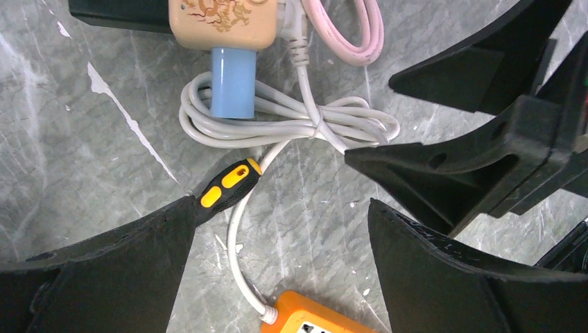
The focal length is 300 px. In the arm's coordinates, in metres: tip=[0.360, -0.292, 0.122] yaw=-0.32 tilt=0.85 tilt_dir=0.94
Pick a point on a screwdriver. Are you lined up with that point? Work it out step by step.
Screwdriver: at (229, 186)
Going straight down, the gripper lands at: (250, 182)
Offset right in the picture ≈ -0.015 m
Offset up in the picture ≈ -0.003 m
Picture right, in the arm's axes = (cos(yaw), sin(yaw)) = (cos(-0.32), sin(-0.32)) = (0.949, -0.315)
Picture up, in the arm's axes = (-sin(yaw), cos(yaw)) = (0.315, 0.949)
Move = offset right × picture right + offset up × picture up = -0.015 × (0.949, -0.315) + (-0.003) × (0.315, 0.949) = (-0.015, 0.002) m
Goal = tip + move = (0.360, -0.292) + (-0.015, 0.002) = (0.345, -0.290) m
Distance to move = √((-0.015)² + 0.002²) = 0.015 m
Lined up (within 0.02 m)? 0.015 < 0.02, so yes
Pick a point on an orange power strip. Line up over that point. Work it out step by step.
Orange power strip: at (305, 317)
Going straight down, the gripper lands at: (250, 182)
Offset right in the picture ≈ 0.046 m
Offset up in the picture ≈ -0.116 m
Picture right, in the arm's axes = (cos(yaw), sin(yaw)) = (cos(-0.32), sin(-0.32)) = (0.949, -0.315)
Picture up, in the arm's axes = (-sin(yaw), cos(yaw)) = (0.315, 0.949)
Move = offset right × picture right + offset up × picture up = 0.046 × (0.949, -0.315) + (-0.116) × (0.315, 0.949) = (0.007, -0.125) m
Goal = tip + move = (0.360, -0.292) + (0.007, -0.125) = (0.367, -0.417) m
Distance to move = √(0.007² + (-0.125)²) = 0.125 m
Lined up to begin with (within 0.02 m)? 0.125 ≥ 0.02, so no
